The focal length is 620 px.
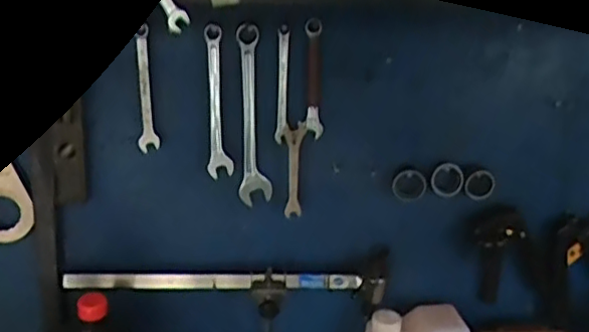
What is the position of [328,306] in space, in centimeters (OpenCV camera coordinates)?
(4.3, 18.0, 79.1)

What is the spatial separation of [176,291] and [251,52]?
1.018ft

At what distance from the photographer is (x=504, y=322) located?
0.862m

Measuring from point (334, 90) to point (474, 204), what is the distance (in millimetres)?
227

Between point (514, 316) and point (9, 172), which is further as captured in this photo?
point (514, 316)

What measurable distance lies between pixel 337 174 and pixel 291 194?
0.070 metres

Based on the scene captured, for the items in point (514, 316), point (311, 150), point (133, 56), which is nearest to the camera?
point (133, 56)

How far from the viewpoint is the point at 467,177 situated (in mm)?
767

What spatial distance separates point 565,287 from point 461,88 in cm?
31.8

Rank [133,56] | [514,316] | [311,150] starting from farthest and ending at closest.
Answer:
[514,316] > [311,150] > [133,56]

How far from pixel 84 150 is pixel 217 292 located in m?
0.237

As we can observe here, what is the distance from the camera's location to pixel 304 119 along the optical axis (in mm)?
735

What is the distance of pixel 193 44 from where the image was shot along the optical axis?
68.7cm

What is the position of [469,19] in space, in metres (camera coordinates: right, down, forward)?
(0.221, -0.184, 0.778)

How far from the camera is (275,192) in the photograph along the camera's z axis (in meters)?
0.760

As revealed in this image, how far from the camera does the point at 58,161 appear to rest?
28.20 inches

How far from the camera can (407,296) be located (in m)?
0.934

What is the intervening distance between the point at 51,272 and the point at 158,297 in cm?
13.3

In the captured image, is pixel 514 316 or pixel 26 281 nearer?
pixel 26 281

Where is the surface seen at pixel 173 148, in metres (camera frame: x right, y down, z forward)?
(-0.142, -0.021, 0.723)

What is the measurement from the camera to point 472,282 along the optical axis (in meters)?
0.868

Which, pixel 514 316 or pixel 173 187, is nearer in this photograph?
pixel 173 187

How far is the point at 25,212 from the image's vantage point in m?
0.737
